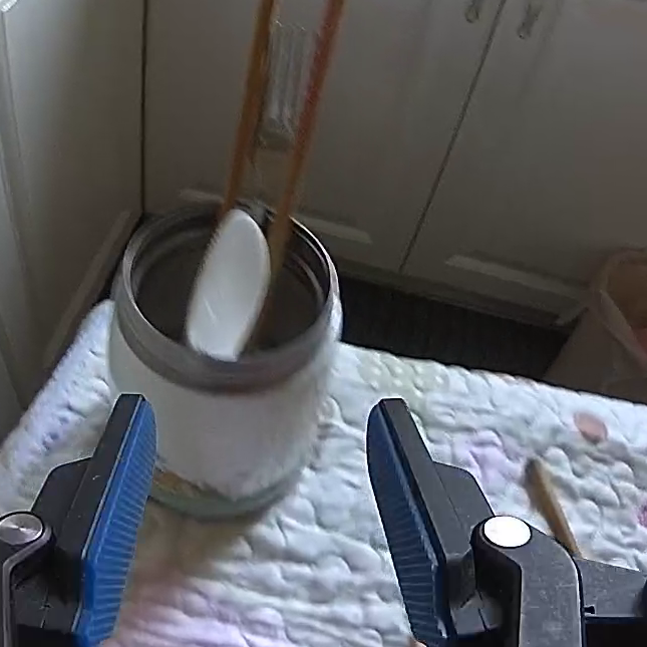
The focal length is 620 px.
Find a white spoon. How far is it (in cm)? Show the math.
Location: (229, 285)
Edges: (203, 354), (256, 223)
Span in the image = √((256 - 203)² + (354 - 223)²) = 141 px
Actual span ≈ 5.0 cm
Distance from the camera = focal length · actual span / span in the image = 620 · 5.0 / 141 = 22.0 cm
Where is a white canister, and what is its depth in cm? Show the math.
Location: (235, 425)
Edges: (108, 344), (327, 384)
Span in the image = √((327 - 108)² + (384 - 344)²) = 223 px
Actual span ≈ 8.7 cm
Distance from the camera = focal length · actual span / span in the image = 620 · 8.7 / 223 = 24.2 cm
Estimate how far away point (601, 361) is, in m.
0.794
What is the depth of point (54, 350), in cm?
79.9
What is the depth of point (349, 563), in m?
0.279
